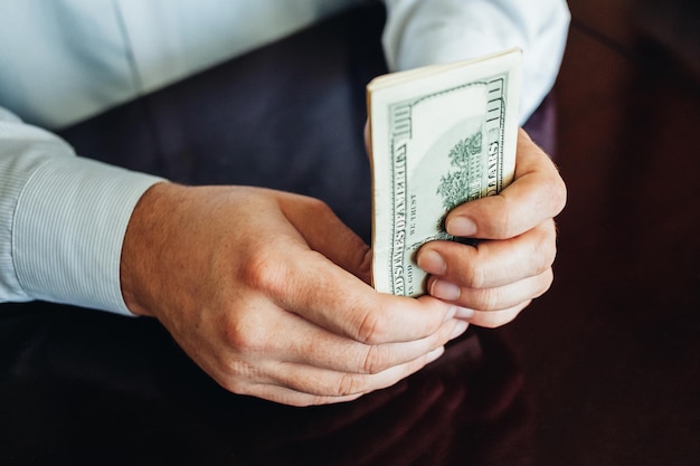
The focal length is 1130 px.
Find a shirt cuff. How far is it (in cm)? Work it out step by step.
Location: (75, 231)
Edge pixels: (59, 302), (91, 160)
Size in the image = √((91 - 59)² + (302 - 160)²) = 146 px
Real size ≈ 7.4 cm
Distance from the camera = focal length × real size / size in the image = 1130 × 7.4 / 146 = 57.3 cm
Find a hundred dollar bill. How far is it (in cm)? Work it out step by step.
Location: (436, 154)
Edge pixels: (376, 288), (481, 58)
Size in the image = √((481 - 376)² + (288 - 58)²) = 253 px
Real size ≈ 11.0 cm
Distance from the camera = focal length × real size / size in the image = 1130 × 11.0 / 253 = 49.1 cm
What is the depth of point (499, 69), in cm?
47.6
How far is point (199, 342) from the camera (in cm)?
52.9
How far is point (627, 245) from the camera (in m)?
0.61
